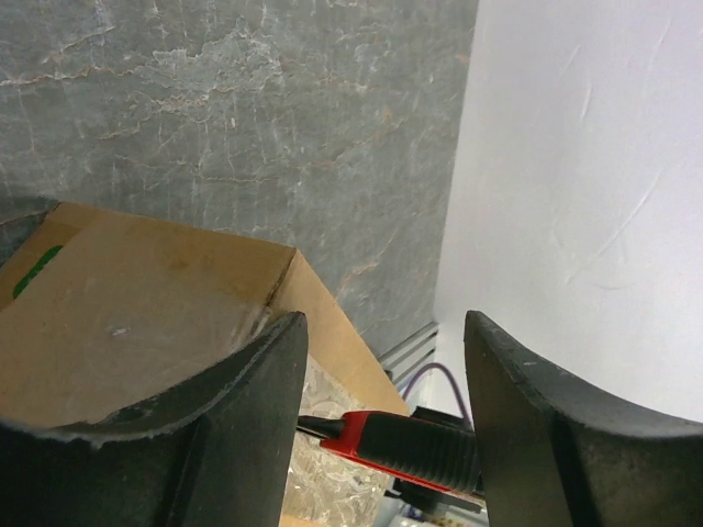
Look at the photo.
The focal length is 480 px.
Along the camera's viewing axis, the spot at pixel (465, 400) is 29.9 inches out.
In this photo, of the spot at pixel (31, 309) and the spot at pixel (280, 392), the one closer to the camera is the spot at pixel (280, 392).
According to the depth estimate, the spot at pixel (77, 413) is 5.3 inches from the camera.
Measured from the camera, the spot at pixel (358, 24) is 15.0 inches away.
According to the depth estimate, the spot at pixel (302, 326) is 5.8 inches from the camera.
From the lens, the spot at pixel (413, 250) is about 23.6 inches away.
